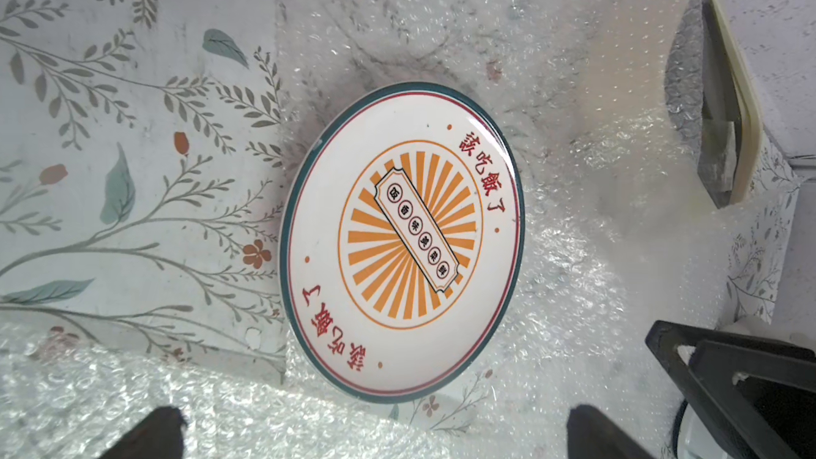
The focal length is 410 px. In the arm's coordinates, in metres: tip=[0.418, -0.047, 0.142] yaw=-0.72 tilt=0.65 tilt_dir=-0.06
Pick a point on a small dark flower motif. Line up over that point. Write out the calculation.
Small dark flower motif: pixel (256, 255)
Where the gripper would land: (250, 281)
Gap right in the image ≈ 0.003 m
Gap up in the image ≈ 0.012 m
Image right, in the arm's axes = (cos(yaw), sin(yaw)) = (cos(-0.72), sin(-0.72)) = (0.752, -0.659)
Image up, in the arm's axes = (-sin(yaw), cos(yaw)) = (0.659, 0.752)
Move = gap right × image right + gap up × image up = 0.003 × (0.752, -0.659) + 0.012 × (0.659, 0.752) = (0.010, 0.007) m
New position = tip + move = (0.418, -0.047) + (0.010, 0.007) = (0.428, -0.040) m
Length of the move = √(0.010² + 0.007²) = 0.012 m
Lined up before the move (within 0.02 m)? 0.012 < 0.02, so yes
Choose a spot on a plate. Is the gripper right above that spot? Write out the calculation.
Plate: pixel (403, 217)
Where the gripper would land: (250, 281)
Gap right in the image ≈ 0.090 m
Gap up in the image ≈ 0.025 m
Image right, in the arm's axes = (cos(yaw), sin(yaw)) = (cos(-0.72), sin(-0.72)) = (0.752, -0.659)
Image up, in the arm's axes = (-sin(yaw), cos(yaw)) = (0.659, 0.752)
Move = gap right × image right + gap up × image up = 0.090 × (0.752, -0.659) + 0.025 × (0.659, 0.752) = (0.084, -0.041) m
New position = tip + move = (0.418, -0.047) + (0.084, -0.041) = (0.502, -0.088) m
Length of the move = √(0.084² + (-0.041)²) = 0.093 m
Lined up (within 0.02 m)? 0.093 ≥ 0.02, so no
